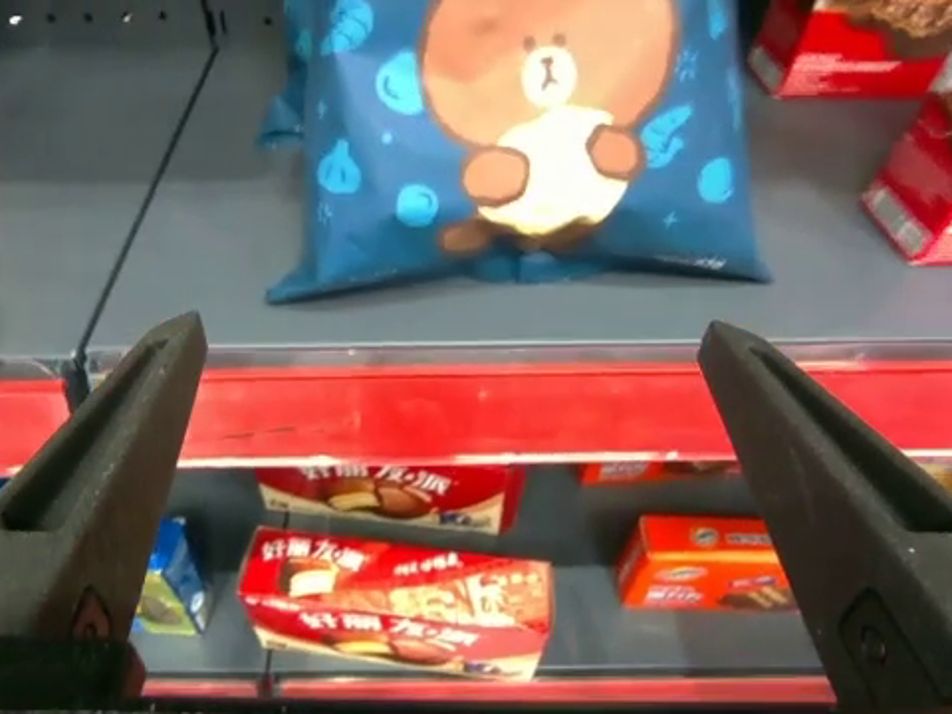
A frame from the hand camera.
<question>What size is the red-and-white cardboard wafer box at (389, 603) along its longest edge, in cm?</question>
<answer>close to 23.6 cm</answer>
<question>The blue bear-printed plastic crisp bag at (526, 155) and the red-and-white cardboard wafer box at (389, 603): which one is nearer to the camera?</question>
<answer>The blue bear-printed plastic crisp bag is closer.</answer>
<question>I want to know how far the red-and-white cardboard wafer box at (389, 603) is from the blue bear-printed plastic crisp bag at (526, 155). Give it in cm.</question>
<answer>~37.1 cm</answer>
